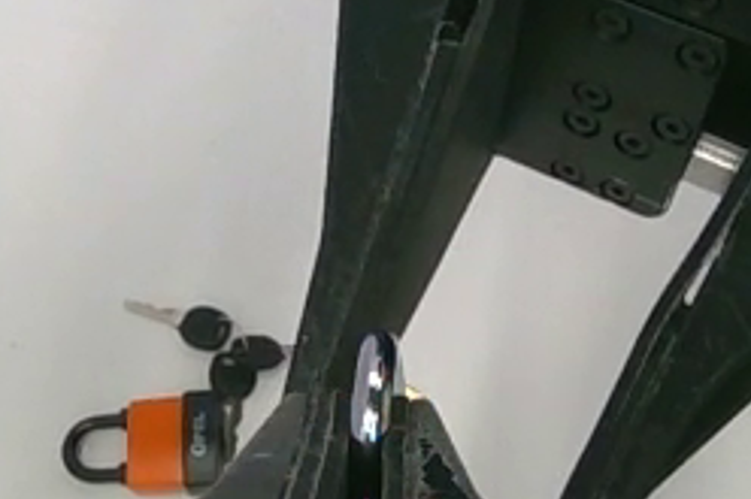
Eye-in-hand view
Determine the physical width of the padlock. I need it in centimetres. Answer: 4.2
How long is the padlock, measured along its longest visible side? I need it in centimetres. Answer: 7.8
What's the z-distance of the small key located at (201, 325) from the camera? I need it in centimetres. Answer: 57.5
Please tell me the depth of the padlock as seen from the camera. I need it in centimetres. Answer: 53.2
